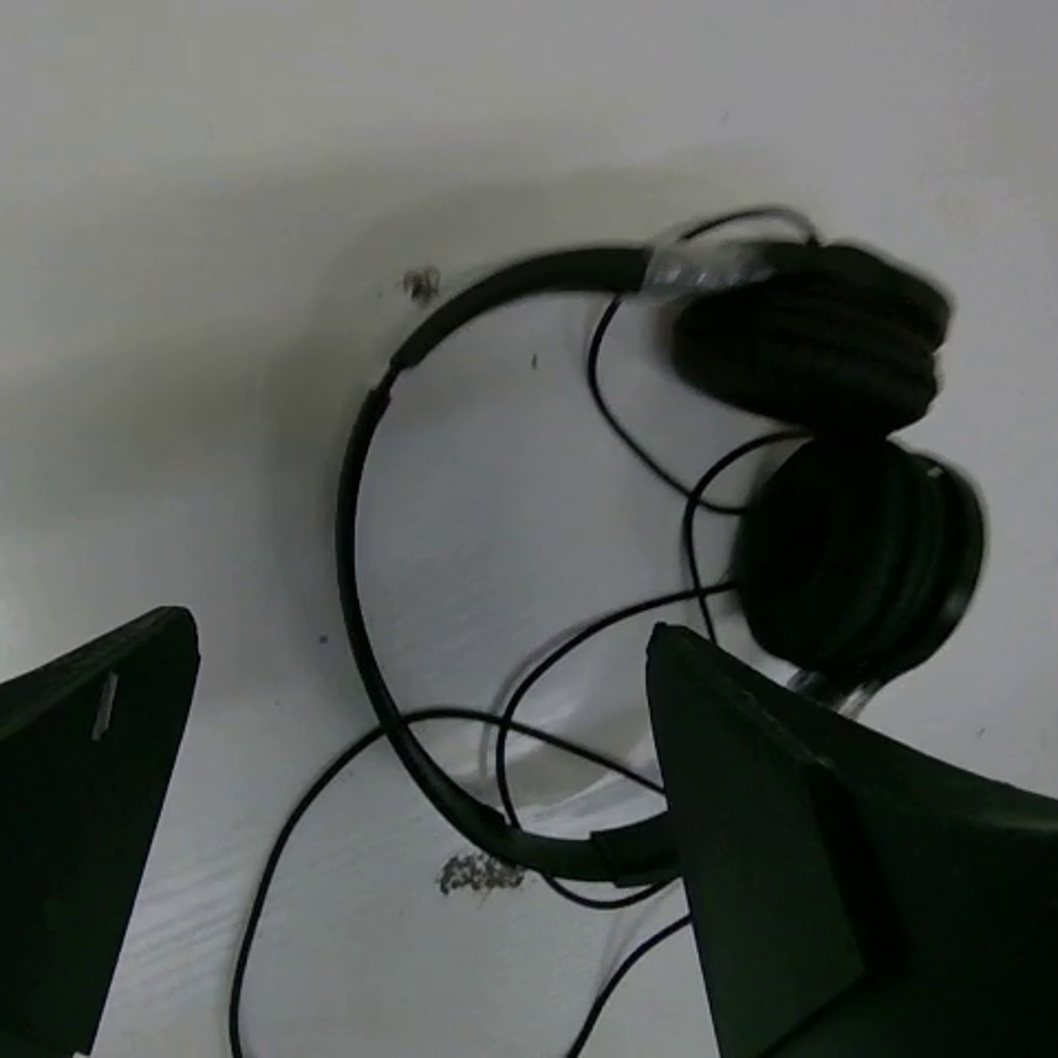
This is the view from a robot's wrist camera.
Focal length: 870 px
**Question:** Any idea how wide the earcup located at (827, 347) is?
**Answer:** approximately 61 millimetres

